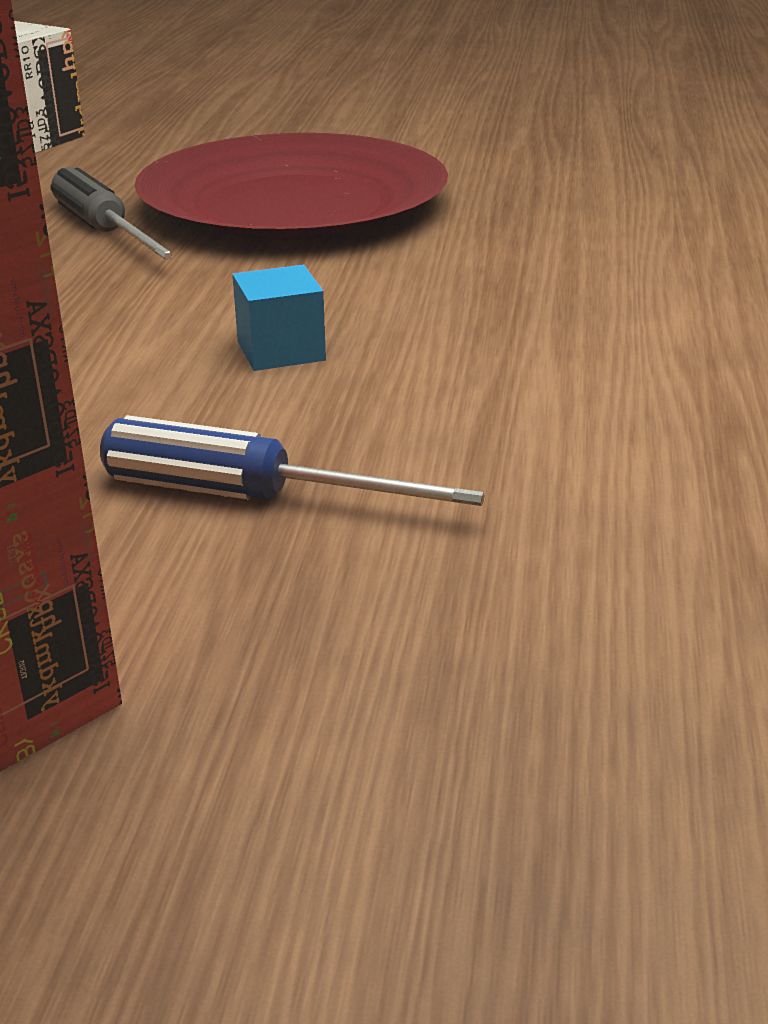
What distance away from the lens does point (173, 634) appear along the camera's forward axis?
14.87 inches

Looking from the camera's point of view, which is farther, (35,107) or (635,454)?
(35,107)

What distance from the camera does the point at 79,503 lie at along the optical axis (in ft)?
1.025

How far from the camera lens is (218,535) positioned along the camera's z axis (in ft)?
1.390

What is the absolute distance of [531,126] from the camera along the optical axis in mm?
848

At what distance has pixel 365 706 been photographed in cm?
34.9

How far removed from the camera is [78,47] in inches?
42.17

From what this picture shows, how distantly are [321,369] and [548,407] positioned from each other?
0.099 m

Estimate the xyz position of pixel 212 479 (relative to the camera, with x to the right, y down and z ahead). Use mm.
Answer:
(-59, -11, 433)

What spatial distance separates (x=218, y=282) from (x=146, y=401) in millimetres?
128

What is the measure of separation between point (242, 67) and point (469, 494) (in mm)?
695

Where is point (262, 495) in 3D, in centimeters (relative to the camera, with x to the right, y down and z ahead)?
(-4.2, -0.6, 43.4)

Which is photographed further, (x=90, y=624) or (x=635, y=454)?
(x=635, y=454)

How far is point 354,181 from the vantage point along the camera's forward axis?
73.7 cm

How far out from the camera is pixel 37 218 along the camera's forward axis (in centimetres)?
27.4

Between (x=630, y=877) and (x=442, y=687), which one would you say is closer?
(x=630, y=877)

